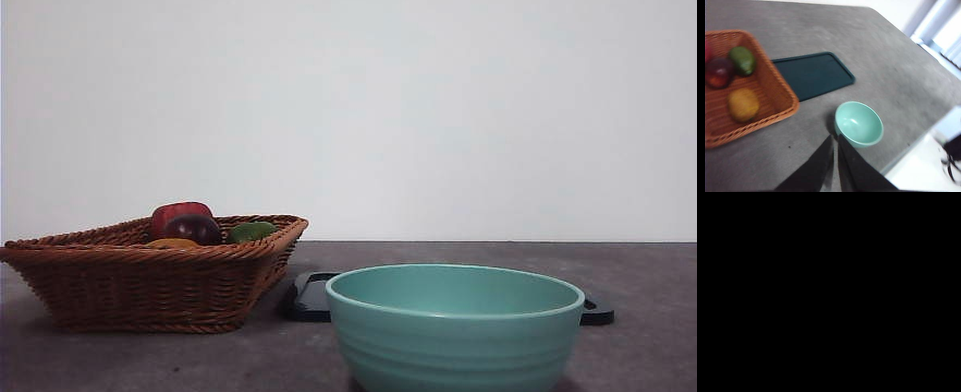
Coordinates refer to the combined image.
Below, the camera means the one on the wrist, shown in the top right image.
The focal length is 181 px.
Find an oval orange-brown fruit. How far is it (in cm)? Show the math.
Position in the image: (743, 104)
Edges: (739, 88), (748, 120)
Size in the image = sqrt((748 - 739)**2 + (120 - 88)**2) = 33 px
Actual size ~ 6.6 cm
Distance from the camera = focal length * actual size / size in the image = 181 * 6.6 / 33 = 36.2 cm
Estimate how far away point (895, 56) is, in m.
0.830
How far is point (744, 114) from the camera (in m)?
0.352
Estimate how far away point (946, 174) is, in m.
0.466
